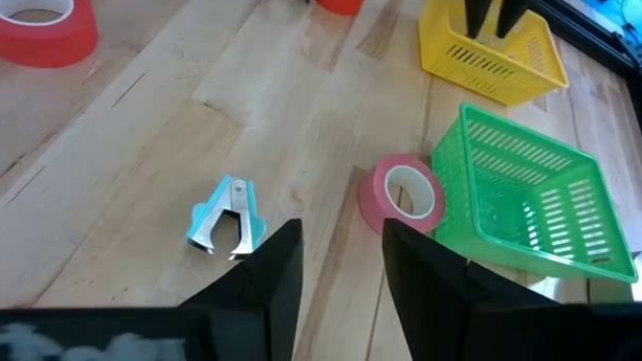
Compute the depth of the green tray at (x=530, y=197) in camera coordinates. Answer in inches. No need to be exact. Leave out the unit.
13
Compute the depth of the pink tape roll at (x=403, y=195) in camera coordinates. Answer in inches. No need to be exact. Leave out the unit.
11
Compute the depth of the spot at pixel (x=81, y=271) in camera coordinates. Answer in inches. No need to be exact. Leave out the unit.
7
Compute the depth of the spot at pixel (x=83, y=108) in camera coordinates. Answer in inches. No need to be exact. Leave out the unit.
8
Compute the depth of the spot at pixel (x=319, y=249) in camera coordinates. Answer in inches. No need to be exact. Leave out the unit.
9
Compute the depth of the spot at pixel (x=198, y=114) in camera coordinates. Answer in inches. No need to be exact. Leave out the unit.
9
